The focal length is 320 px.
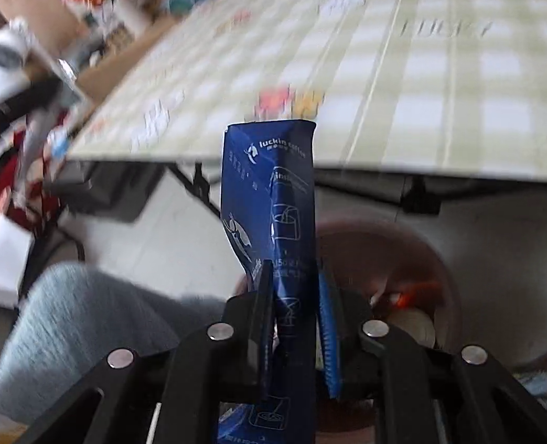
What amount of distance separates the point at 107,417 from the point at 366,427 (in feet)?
0.941

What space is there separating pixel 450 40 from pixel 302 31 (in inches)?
7.47

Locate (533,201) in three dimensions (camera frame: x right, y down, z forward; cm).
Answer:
(56.4, -2.9, 53.7)

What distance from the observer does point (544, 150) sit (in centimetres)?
14.1

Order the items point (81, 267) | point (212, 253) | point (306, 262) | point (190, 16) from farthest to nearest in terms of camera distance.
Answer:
point (212, 253) → point (190, 16) → point (81, 267) → point (306, 262)

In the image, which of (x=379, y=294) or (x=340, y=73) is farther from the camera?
(x=379, y=294)

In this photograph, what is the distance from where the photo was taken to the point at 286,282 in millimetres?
107

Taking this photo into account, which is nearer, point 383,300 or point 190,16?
point 383,300

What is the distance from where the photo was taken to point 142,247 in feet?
3.644

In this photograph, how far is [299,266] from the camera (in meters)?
0.109

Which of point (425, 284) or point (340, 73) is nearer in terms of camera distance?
point (340, 73)

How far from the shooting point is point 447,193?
13.57 inches

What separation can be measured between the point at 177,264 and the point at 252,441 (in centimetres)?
93.8

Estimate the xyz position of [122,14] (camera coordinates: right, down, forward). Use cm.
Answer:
(-65.2, -83.9, 103.8)

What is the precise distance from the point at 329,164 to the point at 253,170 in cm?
9.8

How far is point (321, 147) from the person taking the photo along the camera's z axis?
0.751ft

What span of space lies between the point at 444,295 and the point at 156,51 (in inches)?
29.11

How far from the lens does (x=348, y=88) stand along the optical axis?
0.819 feet

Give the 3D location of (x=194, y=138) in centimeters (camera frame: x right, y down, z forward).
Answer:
(-8.3, -8.5, 32.2)

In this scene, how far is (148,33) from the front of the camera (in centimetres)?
106.7

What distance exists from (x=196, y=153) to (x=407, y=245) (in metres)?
0.242

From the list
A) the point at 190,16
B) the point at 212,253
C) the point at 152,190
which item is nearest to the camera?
the point at 190,16

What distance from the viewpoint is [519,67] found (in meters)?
0.174
